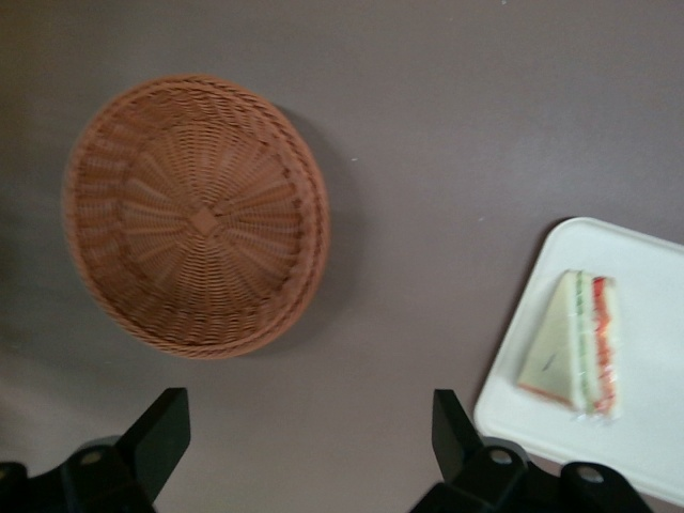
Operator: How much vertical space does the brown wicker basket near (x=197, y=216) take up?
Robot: I'd say 5.8 centimetres.
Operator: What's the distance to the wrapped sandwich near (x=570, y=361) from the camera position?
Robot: Approximately 43.6 centimetres.
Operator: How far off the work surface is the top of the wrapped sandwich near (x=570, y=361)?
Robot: Its top is 5.9 centimetres up.
